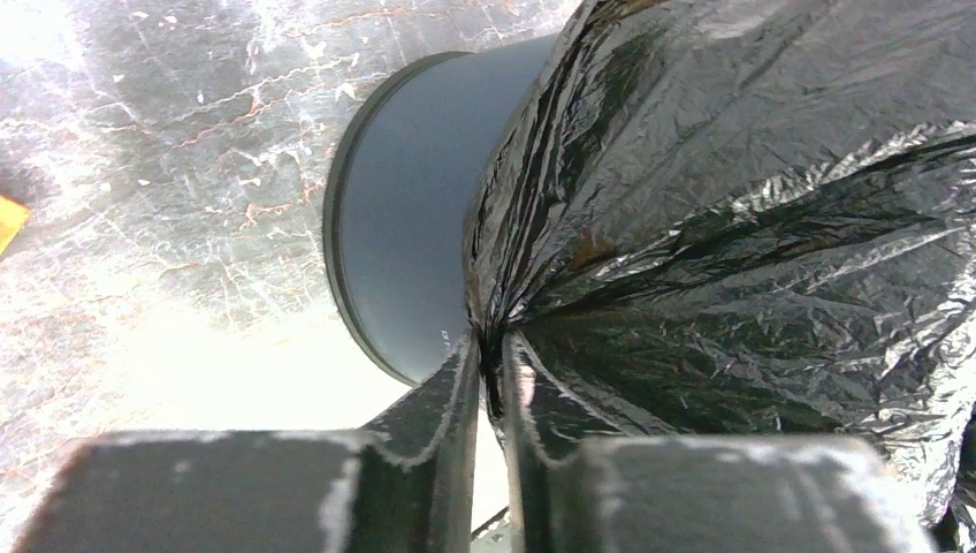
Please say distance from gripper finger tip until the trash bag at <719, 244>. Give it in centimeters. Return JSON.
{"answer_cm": 7.0}

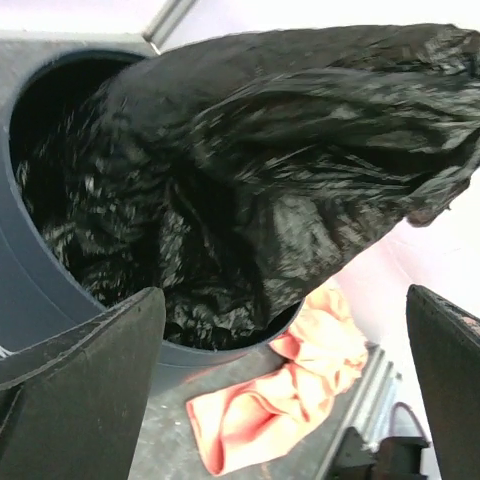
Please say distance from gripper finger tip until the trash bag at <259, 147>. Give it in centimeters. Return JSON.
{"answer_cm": 8.0}

